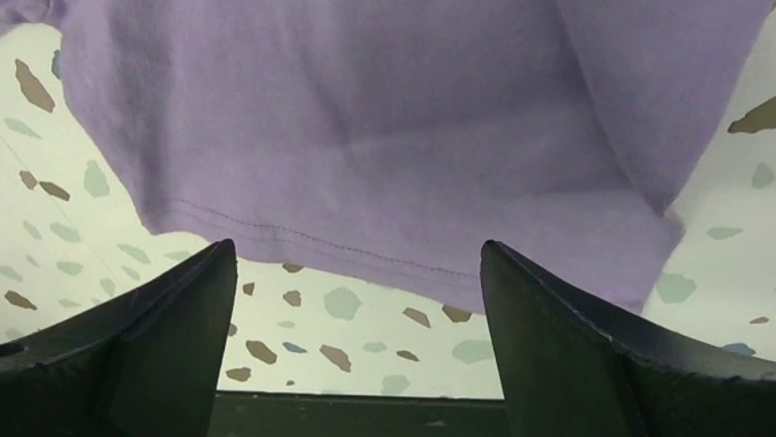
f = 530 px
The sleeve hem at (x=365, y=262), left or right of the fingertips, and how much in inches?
right 0.1 in

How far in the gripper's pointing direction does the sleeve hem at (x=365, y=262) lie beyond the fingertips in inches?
1.0 in

